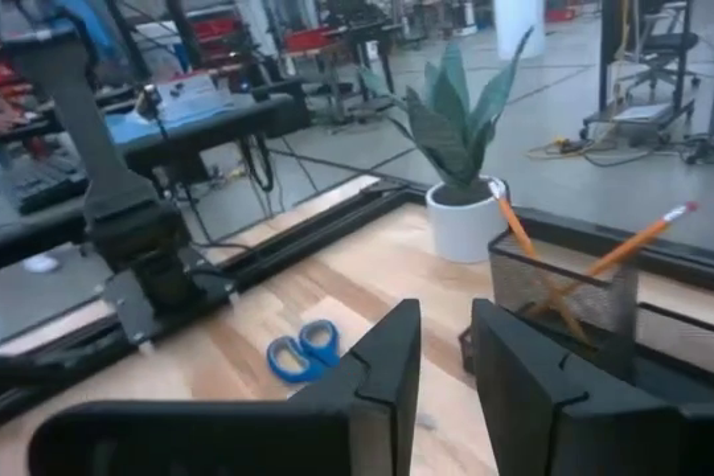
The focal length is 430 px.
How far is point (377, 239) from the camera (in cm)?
61.3
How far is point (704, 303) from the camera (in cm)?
38.7
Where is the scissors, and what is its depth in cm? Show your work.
Pixel: (316, 356)
Opposite edges: (272, 371), (337, 338)
Span in pixels = sqrt((337 - 272)**2 + (371 - 338)**2) = 73 px
Actual span ~ 6.8 cm
Depth = focal length * actual span / span in pixels = 430 * 6.8 / 73 = 40.1 cm
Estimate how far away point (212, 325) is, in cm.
50.3
